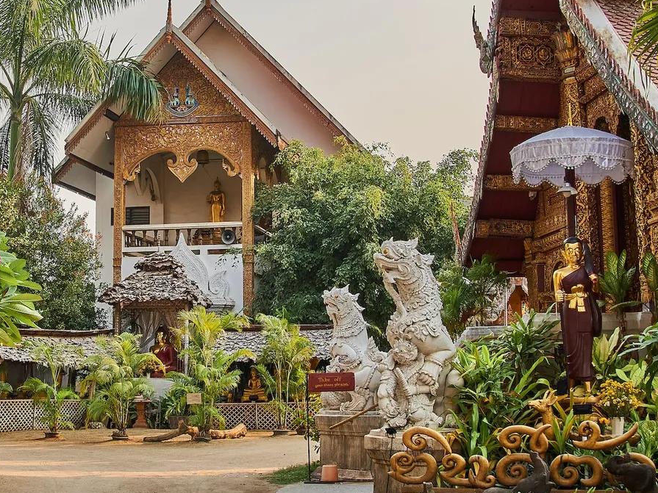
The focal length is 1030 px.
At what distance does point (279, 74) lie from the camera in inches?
1055

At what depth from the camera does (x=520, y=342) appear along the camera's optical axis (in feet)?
36.4

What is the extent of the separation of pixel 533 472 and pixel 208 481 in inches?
262

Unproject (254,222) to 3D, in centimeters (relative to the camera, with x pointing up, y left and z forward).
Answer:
(62, 191, 2612)

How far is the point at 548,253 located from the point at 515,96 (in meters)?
2.63

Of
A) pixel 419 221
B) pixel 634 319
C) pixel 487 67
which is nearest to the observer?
pixel 634 319

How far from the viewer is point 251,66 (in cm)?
2754

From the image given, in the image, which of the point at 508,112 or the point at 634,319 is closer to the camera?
the point at 634,319

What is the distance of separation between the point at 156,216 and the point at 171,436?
973cm

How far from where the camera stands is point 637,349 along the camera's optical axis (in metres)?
7.51

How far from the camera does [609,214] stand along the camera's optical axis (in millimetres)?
13798

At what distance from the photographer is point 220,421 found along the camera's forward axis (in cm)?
2038

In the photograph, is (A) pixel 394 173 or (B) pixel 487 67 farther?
(A) pixel 394 173

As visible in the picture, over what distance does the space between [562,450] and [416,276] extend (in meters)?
2.62

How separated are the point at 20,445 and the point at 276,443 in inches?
196

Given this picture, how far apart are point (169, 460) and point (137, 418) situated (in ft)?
21.4

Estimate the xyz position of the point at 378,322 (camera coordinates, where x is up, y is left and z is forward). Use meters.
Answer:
(-1.80, -1.14, 24.50)

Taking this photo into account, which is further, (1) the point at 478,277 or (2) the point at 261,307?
(2) the point at 261,307

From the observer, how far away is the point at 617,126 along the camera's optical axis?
516 inches

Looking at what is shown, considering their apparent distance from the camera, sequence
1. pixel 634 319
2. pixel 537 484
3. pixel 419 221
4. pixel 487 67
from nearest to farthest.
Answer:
pixel 537 484 < pixel 634 319 < pixel 487 67 < pixel 419 221

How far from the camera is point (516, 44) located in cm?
1412

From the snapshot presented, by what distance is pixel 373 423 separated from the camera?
11828 millimetres

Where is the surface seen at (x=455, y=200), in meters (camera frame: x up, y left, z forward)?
(1.06, -2.92, 24.38)
